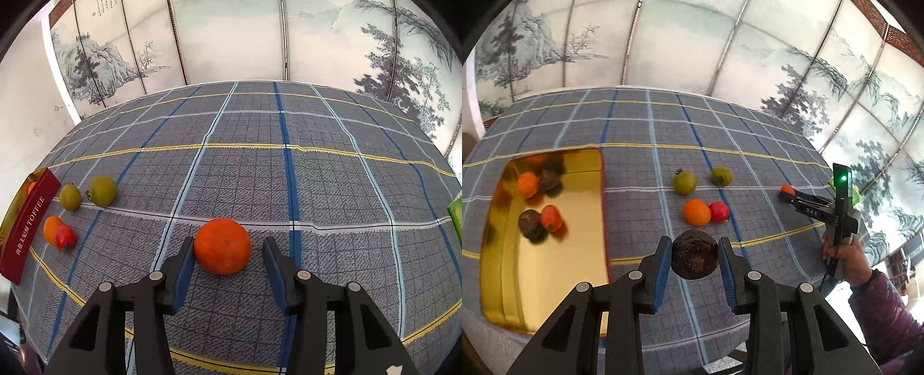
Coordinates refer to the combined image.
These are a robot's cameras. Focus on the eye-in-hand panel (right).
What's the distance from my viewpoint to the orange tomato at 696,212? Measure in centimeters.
Approx. 23.3 cm

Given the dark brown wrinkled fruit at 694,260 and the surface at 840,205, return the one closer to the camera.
The dark brown wrinkled fruit at 694,260

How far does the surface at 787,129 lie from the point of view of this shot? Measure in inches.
Approx. 27.2 in

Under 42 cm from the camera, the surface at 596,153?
Yes

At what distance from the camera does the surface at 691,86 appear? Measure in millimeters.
Approx. 864 mm

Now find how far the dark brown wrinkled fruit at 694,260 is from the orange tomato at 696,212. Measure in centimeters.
Approx. 12.3 cm

